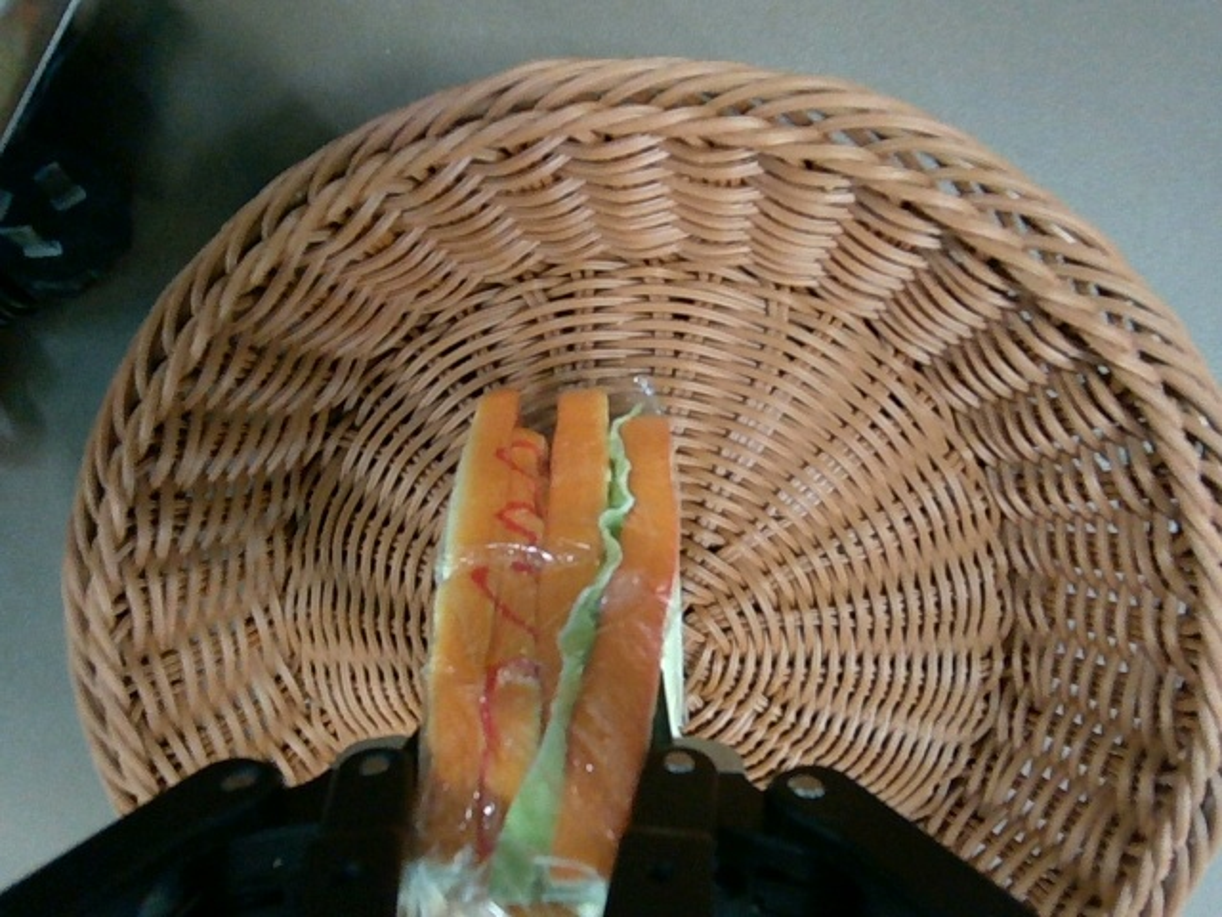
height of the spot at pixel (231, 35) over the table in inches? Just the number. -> 0.0
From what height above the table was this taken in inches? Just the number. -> 8.6
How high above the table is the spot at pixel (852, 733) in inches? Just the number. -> 0.7
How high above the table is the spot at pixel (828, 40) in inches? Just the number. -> 0.0
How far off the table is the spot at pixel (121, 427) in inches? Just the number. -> 2.2
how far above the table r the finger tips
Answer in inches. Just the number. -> 2.9
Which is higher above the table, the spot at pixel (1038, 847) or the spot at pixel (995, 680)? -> spot at pixel (1038, 847)
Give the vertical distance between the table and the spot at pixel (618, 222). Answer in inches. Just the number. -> 1.1
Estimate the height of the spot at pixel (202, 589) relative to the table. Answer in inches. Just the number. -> 1.3
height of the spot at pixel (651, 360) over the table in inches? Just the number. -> 0.7
